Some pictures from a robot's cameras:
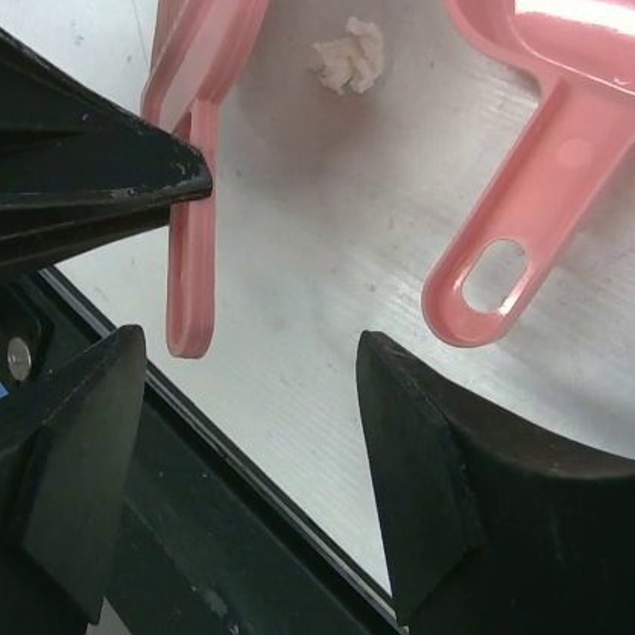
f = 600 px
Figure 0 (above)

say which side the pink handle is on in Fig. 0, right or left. Right.
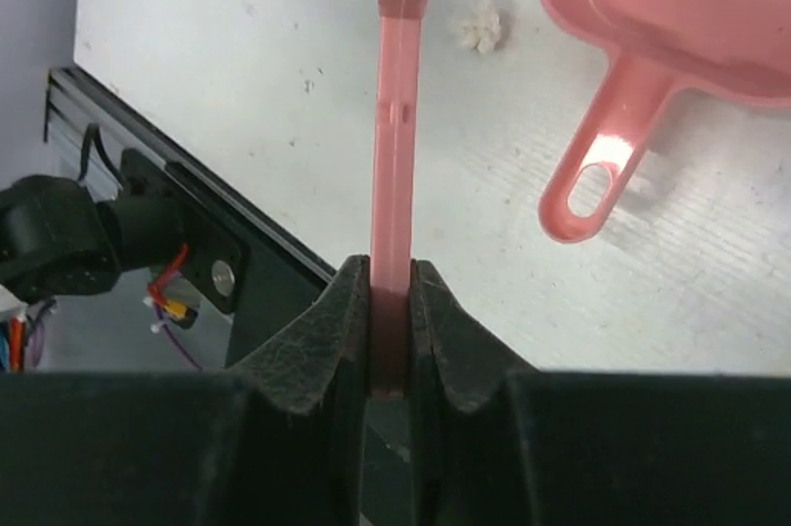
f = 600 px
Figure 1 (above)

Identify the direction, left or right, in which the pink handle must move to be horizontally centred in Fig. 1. Left.
